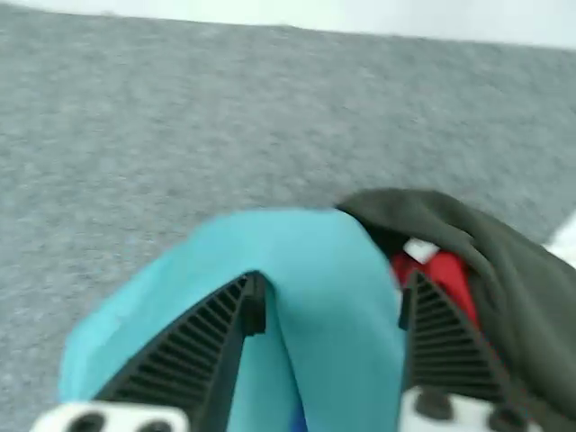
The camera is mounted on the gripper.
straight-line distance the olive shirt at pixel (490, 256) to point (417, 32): 0.25 m.
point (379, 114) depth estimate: 0.36 m.
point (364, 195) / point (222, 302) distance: 0.21 m.
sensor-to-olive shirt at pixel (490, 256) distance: 0.23 m.
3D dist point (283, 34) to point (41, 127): 0.24 m.
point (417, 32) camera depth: 0.39 m.
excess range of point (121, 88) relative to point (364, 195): 0.08 m.
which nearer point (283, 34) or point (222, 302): Point (222, 302).
